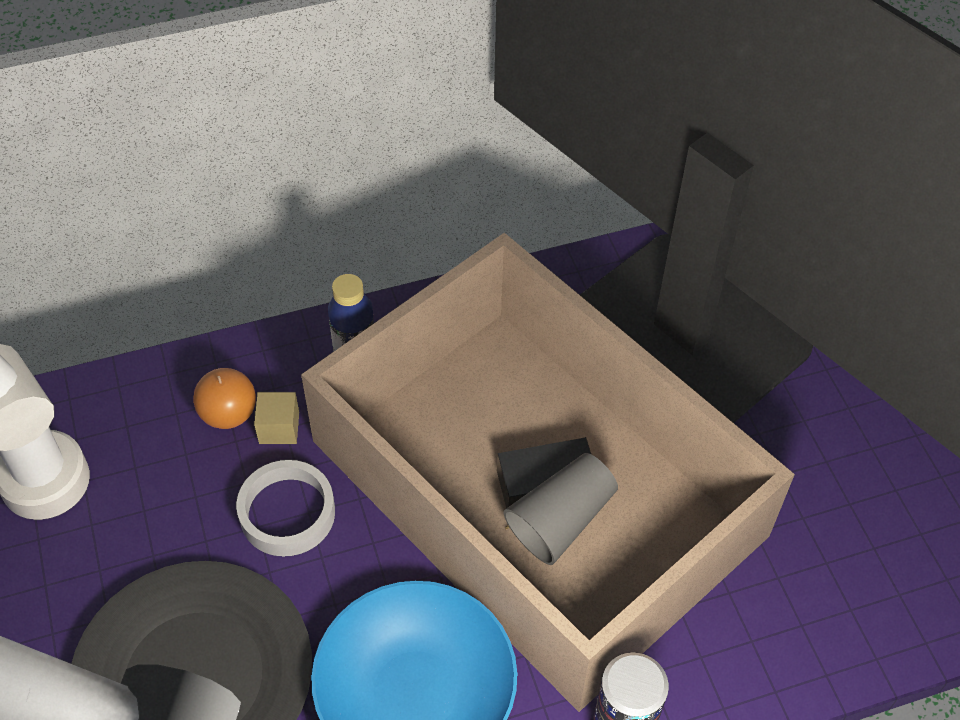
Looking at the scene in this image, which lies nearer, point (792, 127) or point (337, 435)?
point (792, 127)

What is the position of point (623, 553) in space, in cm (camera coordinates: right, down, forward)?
(13.7, 18.5, 126.5)

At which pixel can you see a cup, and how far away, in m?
[561,507], 1.200 m

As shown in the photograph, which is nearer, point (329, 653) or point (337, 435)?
point (329, 653)

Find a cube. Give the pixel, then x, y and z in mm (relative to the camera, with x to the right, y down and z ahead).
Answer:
(277,418), at (-200, 58, 1307)

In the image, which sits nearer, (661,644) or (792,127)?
(792,127)

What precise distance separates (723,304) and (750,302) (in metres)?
0.030

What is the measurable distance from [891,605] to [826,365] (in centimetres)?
27.4

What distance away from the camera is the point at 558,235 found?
69.60 inches

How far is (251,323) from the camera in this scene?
1.421 m

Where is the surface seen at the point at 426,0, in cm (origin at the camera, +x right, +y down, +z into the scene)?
(-5.6, -37.4, 137.7)

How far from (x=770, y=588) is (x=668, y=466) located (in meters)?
0.157

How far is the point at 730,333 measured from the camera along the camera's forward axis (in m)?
1.407

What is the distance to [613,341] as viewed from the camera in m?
1.271

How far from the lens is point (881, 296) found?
1.151 meters

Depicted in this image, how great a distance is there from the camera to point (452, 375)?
4.531 feet

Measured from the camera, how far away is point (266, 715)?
1.163 m

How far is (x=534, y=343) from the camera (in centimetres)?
140.3

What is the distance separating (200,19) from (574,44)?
0.375 metres
